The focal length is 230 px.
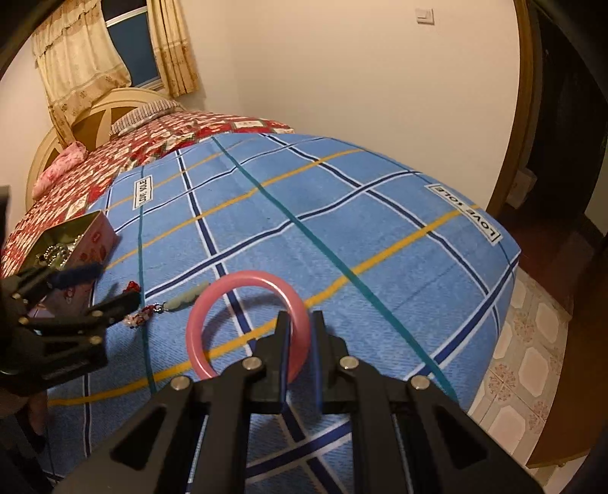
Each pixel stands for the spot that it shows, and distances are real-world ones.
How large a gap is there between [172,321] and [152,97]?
7.642 feet

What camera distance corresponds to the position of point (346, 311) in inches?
5.32

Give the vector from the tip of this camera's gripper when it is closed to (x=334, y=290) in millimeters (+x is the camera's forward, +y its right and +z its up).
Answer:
(19, 23, 16)

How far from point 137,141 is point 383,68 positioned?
1259 mm

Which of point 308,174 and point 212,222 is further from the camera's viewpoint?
point 308,174

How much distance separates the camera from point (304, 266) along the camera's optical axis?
16.7 cm

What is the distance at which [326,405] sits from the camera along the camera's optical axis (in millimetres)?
62

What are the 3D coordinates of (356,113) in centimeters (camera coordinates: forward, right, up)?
(113.2, 34.9, 85.0)

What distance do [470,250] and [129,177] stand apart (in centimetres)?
52.0

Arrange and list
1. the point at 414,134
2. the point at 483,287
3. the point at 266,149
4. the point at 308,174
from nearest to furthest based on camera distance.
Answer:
the point at 483,287 < the point at 308,174 < the point at 266,149 < the point at 414,134

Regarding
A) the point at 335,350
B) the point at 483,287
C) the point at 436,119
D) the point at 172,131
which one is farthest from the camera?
the point at 436,119

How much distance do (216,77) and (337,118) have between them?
5.003ft

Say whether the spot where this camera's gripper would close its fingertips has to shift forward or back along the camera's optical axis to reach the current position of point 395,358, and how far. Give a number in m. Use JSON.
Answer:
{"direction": "back", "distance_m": 0.022}

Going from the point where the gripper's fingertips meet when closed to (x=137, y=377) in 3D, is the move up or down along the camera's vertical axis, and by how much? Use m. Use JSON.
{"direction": "down", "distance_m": 0.047}

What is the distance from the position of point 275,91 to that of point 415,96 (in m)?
1.206

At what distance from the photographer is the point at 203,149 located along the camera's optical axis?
1.213ft

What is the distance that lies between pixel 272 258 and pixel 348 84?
1.346 m

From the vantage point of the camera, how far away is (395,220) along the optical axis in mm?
179

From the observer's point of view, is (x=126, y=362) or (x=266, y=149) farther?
(x=266, y=149)

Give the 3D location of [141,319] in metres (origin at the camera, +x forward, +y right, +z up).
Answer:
(0.152, -0.124, -0.048)

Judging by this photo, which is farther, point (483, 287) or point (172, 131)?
point (172, 131)

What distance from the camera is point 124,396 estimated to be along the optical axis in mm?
110

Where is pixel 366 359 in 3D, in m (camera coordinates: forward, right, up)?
(0.111, 0.037, -0.053)

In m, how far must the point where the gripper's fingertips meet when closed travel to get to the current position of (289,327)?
0.029

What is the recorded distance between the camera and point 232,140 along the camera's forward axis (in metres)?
0.368

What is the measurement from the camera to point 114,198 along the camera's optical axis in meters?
0.309

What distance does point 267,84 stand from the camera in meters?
1.556
